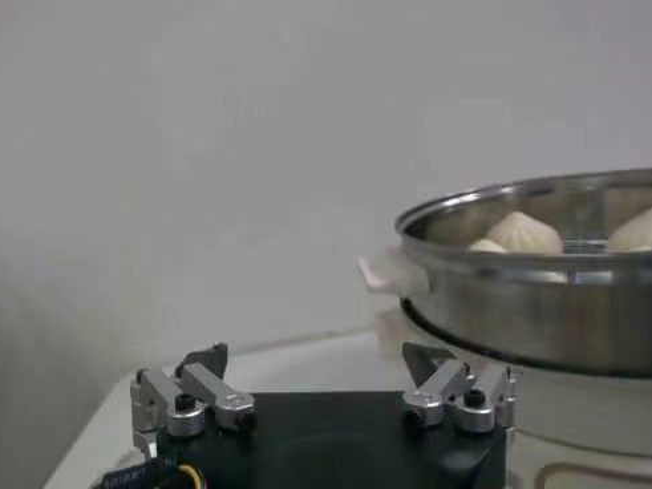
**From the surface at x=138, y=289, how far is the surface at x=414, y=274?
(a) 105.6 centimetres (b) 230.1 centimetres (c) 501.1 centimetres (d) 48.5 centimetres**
(d) 48.5 centimetres

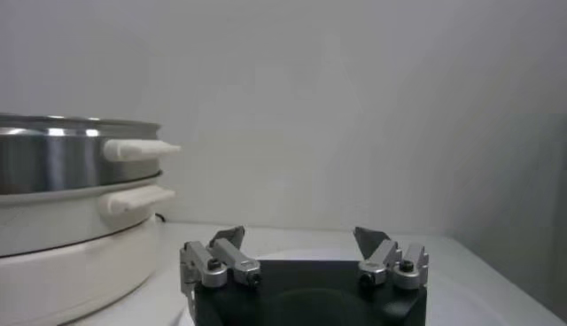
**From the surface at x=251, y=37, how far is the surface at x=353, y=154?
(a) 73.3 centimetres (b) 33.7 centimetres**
(b) 33.7 centimetres

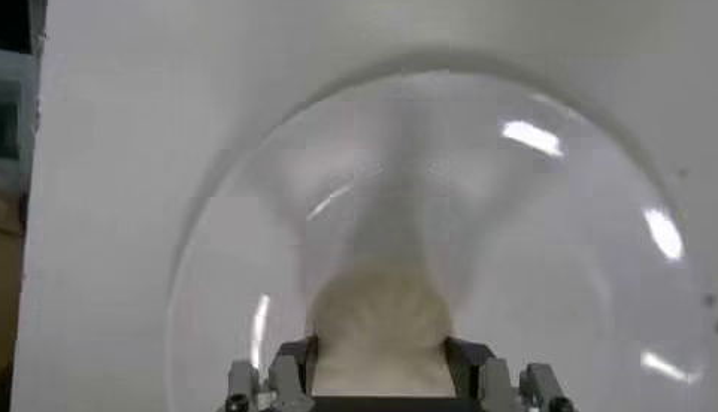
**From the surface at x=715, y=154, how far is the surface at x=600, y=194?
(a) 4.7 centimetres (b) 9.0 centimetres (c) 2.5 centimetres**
(b) 9.0 centimetres

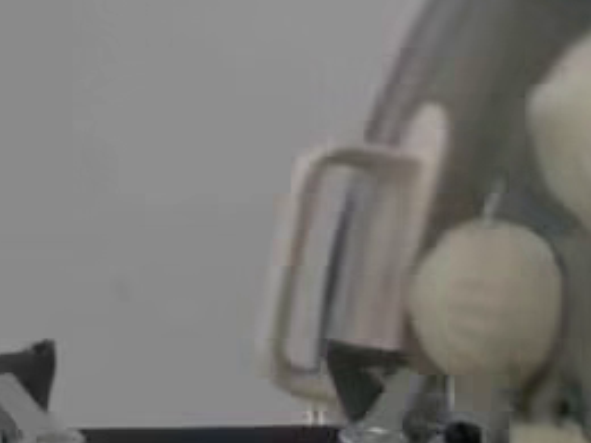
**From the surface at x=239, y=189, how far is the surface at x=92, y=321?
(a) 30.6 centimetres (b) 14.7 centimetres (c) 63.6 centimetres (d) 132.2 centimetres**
(b) 14.7 centimetres

